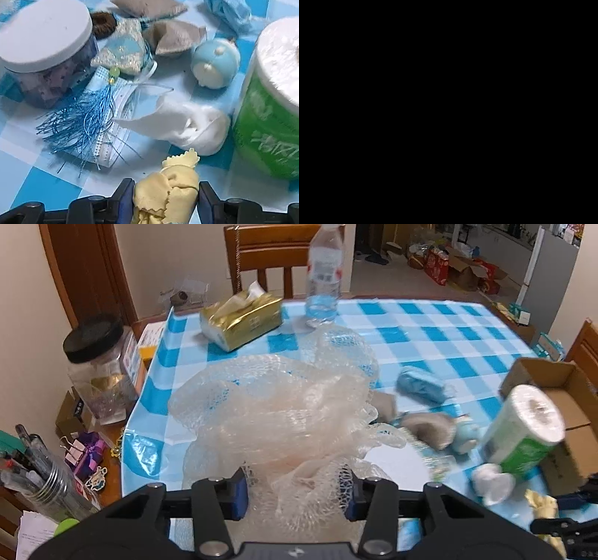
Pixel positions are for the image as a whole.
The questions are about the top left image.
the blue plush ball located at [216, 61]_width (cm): 4.5
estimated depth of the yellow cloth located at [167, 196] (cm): 13.4
